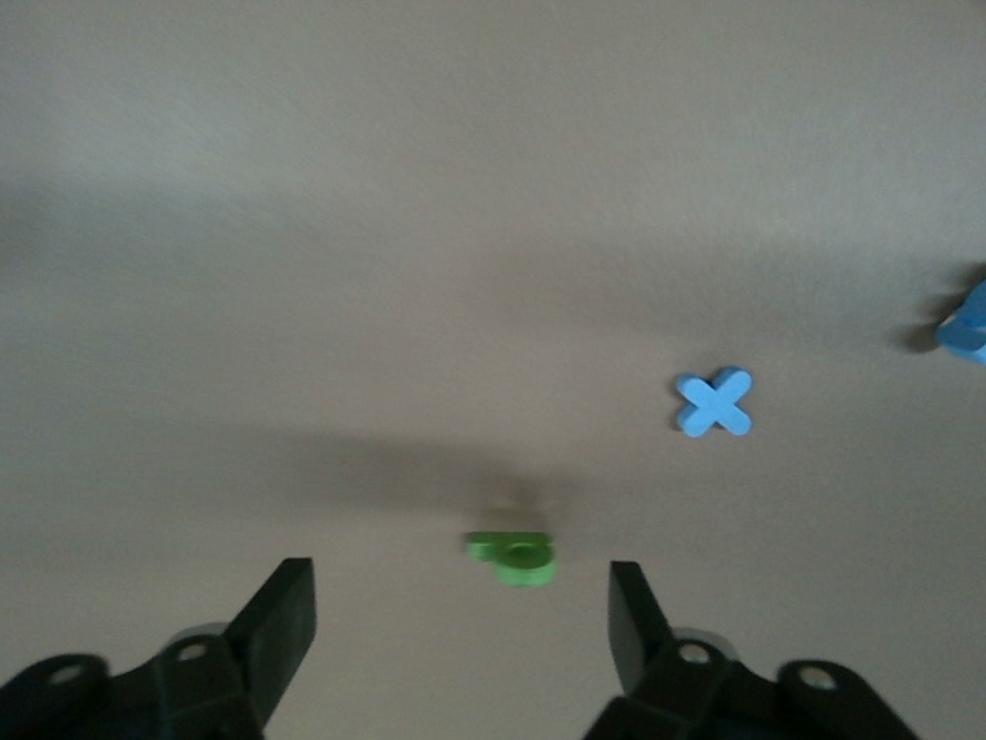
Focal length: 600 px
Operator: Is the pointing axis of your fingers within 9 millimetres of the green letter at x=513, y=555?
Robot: No
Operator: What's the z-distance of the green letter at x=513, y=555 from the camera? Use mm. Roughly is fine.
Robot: 224
